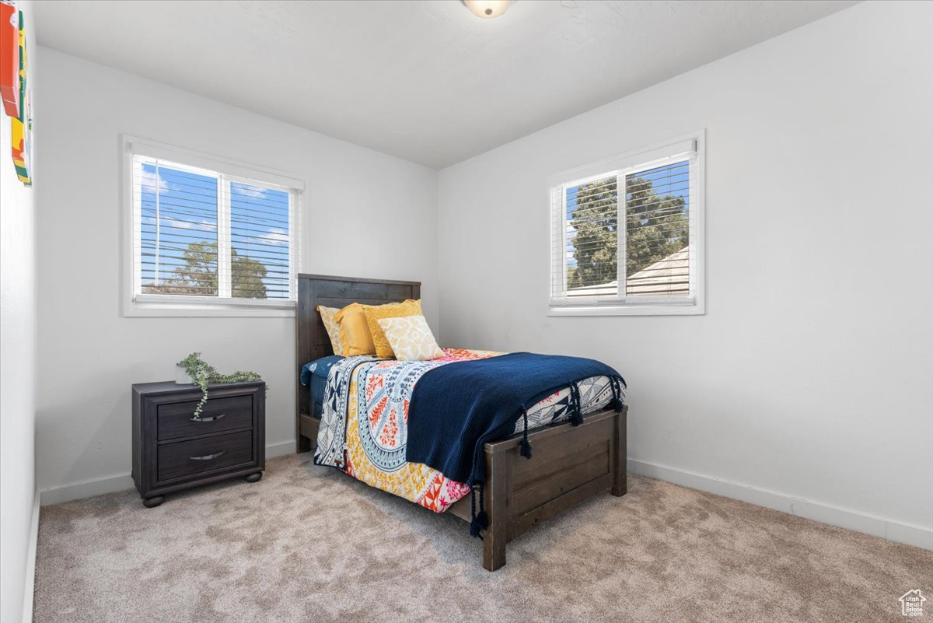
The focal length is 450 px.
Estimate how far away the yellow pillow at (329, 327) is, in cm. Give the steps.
Edges: (322, 305), (341, 355)
Real size ≈ 41.2 cm
Size in pixels = √((341 - 322)² + (355 - 305)²) = 53 px
Depth = focal length × real size / size in pixels = 450 × 41.2 / 53 = 349.8 cm
